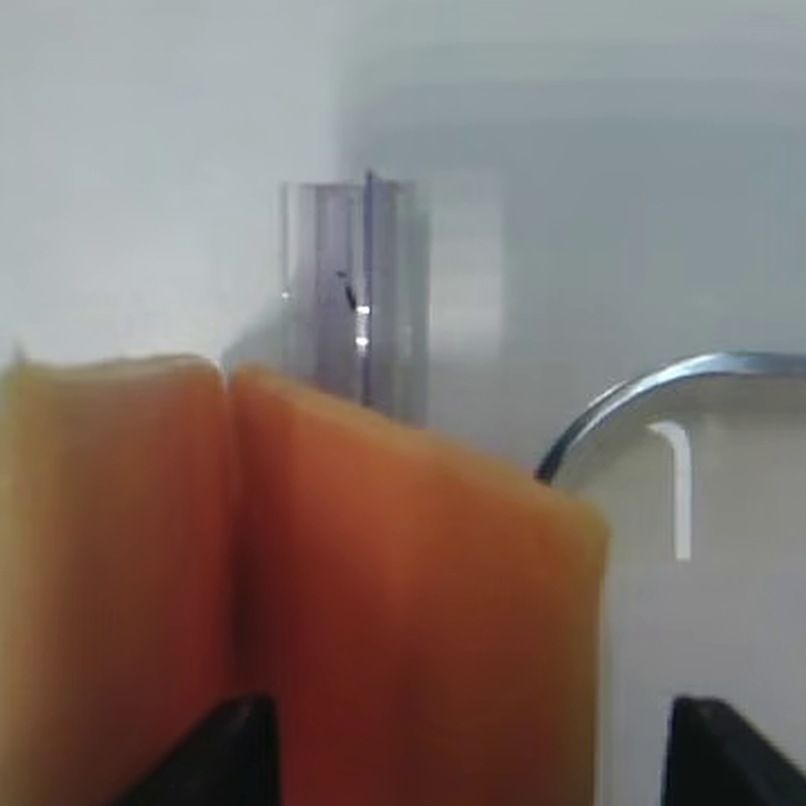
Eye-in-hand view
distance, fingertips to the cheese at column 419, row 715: 7 millimetres
